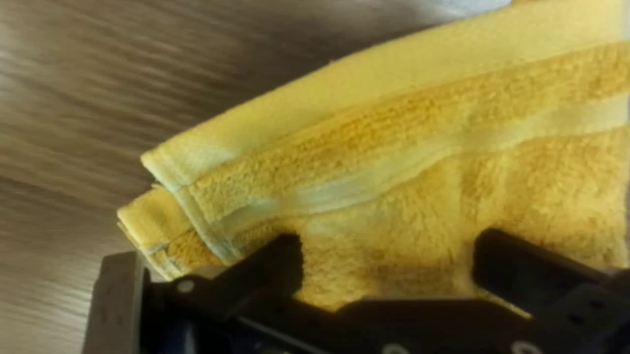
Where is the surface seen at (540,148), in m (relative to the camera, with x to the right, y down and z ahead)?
(0.075, -0.010, 0.120)

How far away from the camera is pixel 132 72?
122 mm

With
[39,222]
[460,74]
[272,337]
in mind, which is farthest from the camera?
[39,222]

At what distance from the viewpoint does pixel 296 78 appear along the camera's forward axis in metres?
0.12

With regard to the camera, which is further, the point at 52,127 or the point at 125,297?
the point at 52,127

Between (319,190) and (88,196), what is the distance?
0.09 m

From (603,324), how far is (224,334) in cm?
8.2

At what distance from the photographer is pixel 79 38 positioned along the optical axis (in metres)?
0.12

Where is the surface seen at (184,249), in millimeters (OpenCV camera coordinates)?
(-47, 26, 129)

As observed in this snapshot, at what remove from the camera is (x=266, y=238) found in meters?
0.13

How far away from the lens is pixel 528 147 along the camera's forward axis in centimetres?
12.0

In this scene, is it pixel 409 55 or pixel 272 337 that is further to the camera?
pixel 409 55

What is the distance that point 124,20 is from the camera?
11.7cm

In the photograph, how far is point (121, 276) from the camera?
0.10 m

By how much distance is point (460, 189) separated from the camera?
12.4cm

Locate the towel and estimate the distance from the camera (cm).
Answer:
[393,216], 12.6 cm
